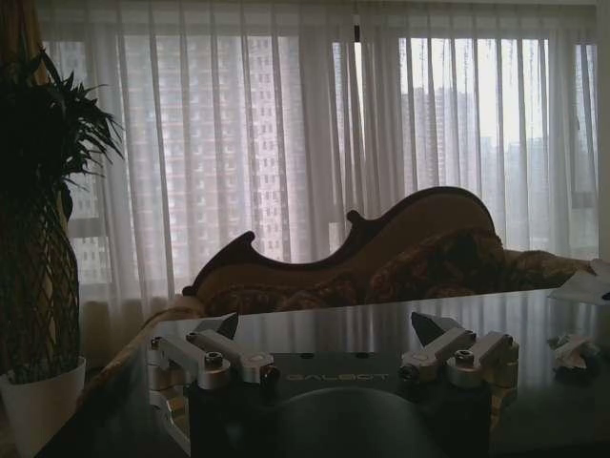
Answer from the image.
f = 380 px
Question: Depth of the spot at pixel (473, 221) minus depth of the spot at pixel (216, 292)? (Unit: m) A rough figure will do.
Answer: 0.3 m

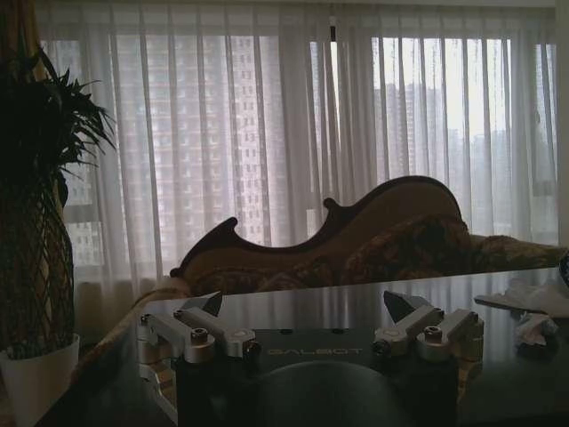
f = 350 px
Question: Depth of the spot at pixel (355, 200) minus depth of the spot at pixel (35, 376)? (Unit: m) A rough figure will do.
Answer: 1.0 m

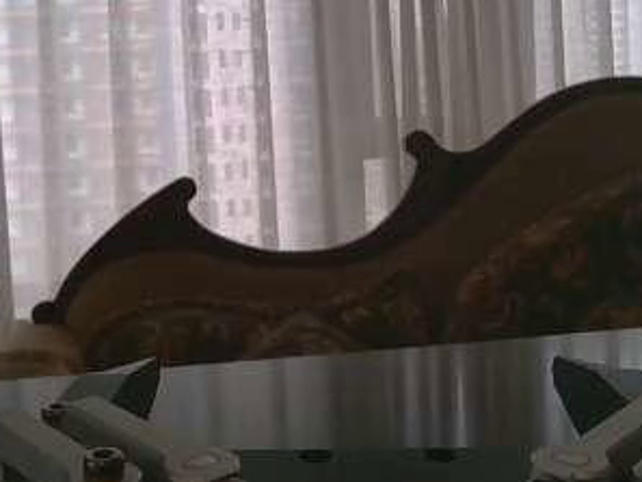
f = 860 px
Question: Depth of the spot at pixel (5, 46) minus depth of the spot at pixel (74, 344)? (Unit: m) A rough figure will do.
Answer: 0.7 m

